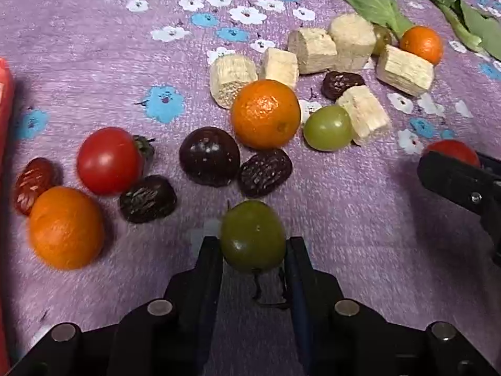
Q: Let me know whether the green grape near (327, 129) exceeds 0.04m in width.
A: No
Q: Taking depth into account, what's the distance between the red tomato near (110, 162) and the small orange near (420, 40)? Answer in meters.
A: About 0.221m
